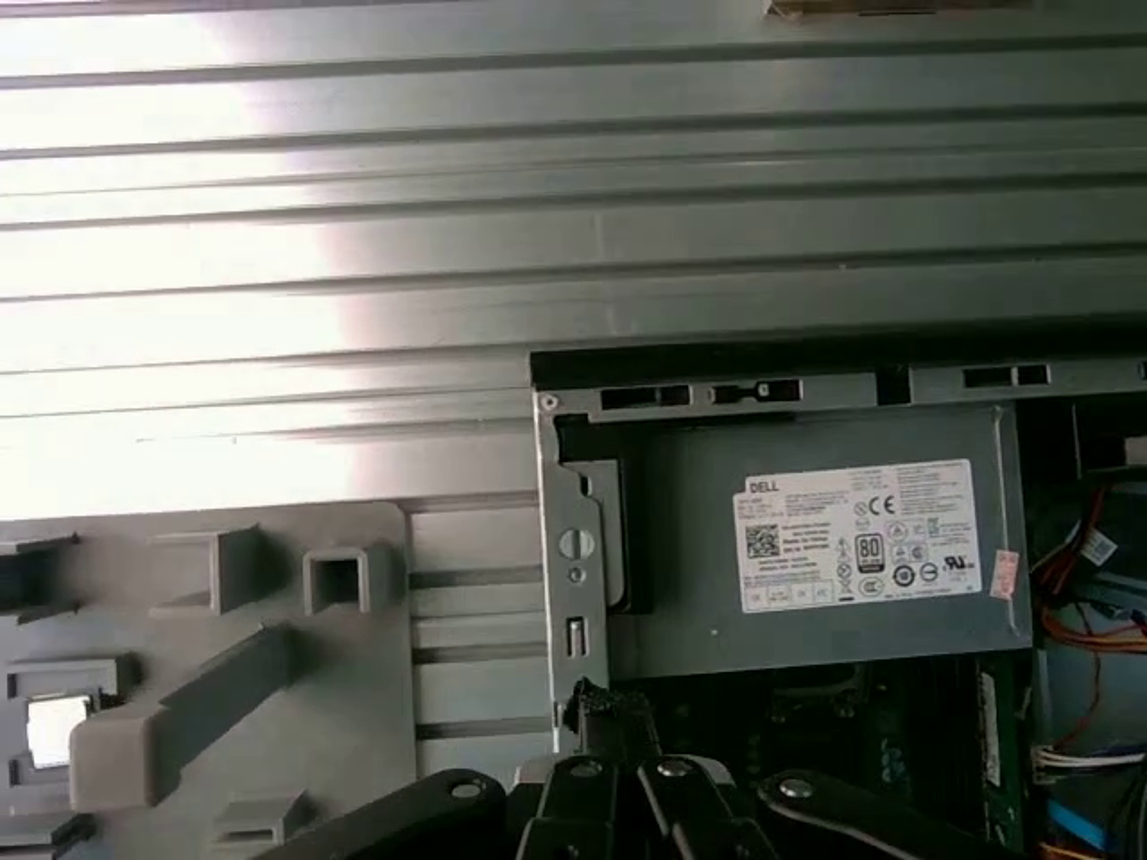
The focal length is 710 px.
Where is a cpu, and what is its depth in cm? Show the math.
Location: (56, 719)
Endpoints: (59, 697), (59, 767)
Apparent size = 767 - 697 = 70 px
Real size ≈ 3.5 cm
Depth = focal length * real size / apparent size = 710 * 3.5 / 70 = 35.5 cm
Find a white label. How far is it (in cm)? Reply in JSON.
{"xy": [868, 533], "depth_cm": 22.4}
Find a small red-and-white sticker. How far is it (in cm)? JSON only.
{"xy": [1002, 570], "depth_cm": 22.5}
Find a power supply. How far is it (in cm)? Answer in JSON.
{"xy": [719, 592], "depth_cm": 22.2}
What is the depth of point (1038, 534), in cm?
34.7
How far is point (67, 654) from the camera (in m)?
0.362
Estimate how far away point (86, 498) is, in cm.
37.2
